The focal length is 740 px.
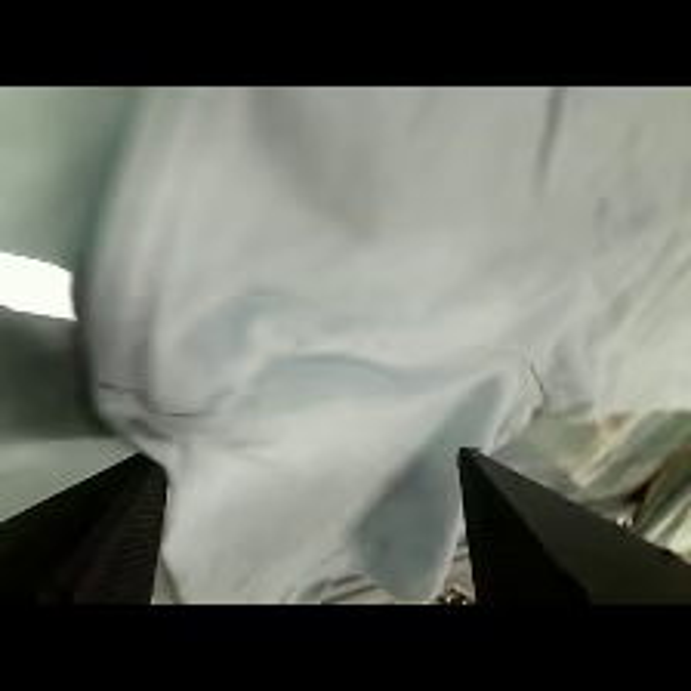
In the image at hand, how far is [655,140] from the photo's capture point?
0.22m

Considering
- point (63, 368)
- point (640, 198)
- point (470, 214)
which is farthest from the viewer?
point (640, 198)

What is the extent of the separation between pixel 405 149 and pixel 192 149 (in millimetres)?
52

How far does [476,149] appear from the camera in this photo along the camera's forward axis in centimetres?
17.4

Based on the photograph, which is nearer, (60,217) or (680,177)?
(60,217)

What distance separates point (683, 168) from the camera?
24.3cm

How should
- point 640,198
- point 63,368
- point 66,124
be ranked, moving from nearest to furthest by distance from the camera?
point 66,124, point 63,368, point 640,198

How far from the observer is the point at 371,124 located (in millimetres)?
149

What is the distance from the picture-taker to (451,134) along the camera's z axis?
165 millimetres

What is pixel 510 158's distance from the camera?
18.5cm

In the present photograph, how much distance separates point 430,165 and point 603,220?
94mm

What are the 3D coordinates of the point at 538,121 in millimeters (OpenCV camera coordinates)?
(53, -57, 180)

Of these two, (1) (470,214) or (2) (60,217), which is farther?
(1) (470,214)

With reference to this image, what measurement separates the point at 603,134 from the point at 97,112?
0.14 m

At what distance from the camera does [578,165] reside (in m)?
0.20

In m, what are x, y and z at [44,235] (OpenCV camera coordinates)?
(-0.046, -0.020, 0.124)

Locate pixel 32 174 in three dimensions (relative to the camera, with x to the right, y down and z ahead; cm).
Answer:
(-4.5, -2.9, 11.6)

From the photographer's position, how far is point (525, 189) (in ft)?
0.65

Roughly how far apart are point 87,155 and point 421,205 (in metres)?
0.08

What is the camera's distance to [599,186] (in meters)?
0.22

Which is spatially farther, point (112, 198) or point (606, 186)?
point (606, 186)

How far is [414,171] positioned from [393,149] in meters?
0.01
